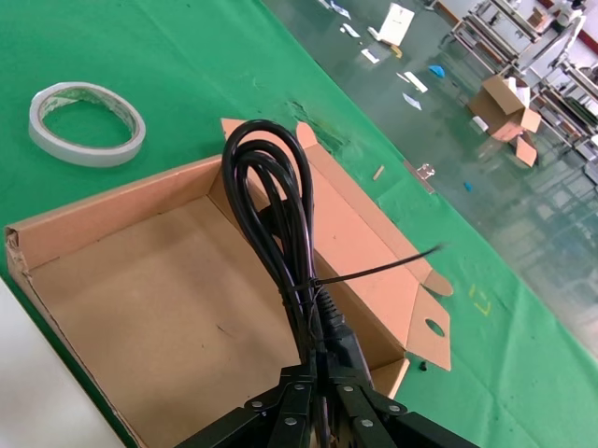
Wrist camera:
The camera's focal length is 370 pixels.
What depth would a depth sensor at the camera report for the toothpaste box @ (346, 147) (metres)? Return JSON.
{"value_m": null}
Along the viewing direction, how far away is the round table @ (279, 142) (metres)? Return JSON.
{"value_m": null}
